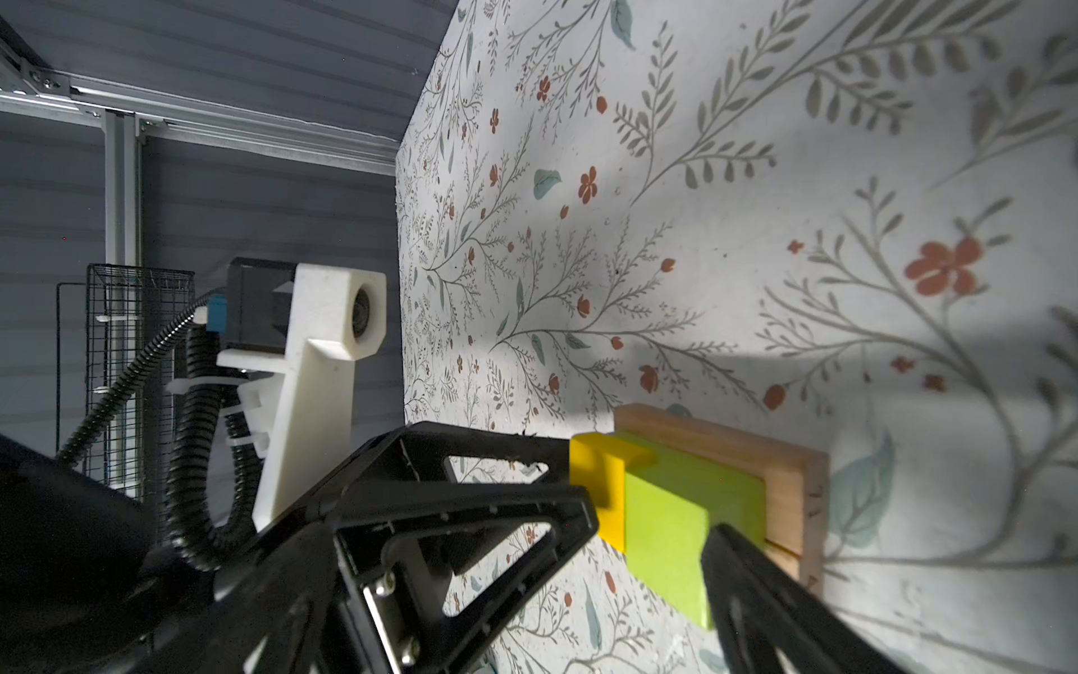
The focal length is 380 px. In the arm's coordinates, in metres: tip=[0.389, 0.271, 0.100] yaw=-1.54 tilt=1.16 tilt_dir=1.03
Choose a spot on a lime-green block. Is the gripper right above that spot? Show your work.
Lime-green block: pixel (686, 495)
Where the gripper would land: (642, 509)
Error right in the picture ≈ 0.013 m
Error up in the picture ≈ 0.008 m
Picture right, in the arm's axes = (cos(yaw), sin(yaw)) = (cos(-1.54), sin(-1.54)) = (0.031, -1.000)
Picture up, in the arm's axes = (-sin(yaw), cos(yaw)) = (1.000, 0.031)
Move = error right × picture right + error up × picture up = 0.013 × (0.031, -1.000) + 0.008 × (1.000, 0.031) = (0.008, -0.013) m
Goal = tip + move = (0.389, 0.271) + (0.008, -0.013) = (0.397, 0.258) m
Length of the move = √(0.008² + (-0.013)²) = 0.015 m
Lined up (within 0.02 m)? 0.015 < 0.02, so yes
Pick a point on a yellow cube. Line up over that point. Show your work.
Yellow cube: pixel (601, 455)
Where the gripper would land: (642, 509)
Error right in the picture ≈ -0.019 m
Error up in the picture ≈ 0.012 m
Picture right, in the arm's axes = (cos(yaw), sin(yaw)) = (cos(-1.54), sin(-1.54)) = (0.031, -1.000)
Picture up, in the arm's axes = (-sin(yaw), cos(yaw)) = (1.000, 0.031)
Move = error right × picture right + error up × picture up = -0.019 × (0.031, -1.000) + 0.012 × (1.000, 0.031) = (0.011, 0.019) m
Goal = tip + move = (0.389, 0.271) + (0.011, 0.019) = (0.400, 0.290) m
Length of the move = √(0.011² + 0.019²) = 0.022 m
Already lined up (within 0.02 m)? 0.022 ≥ 0.02, so no
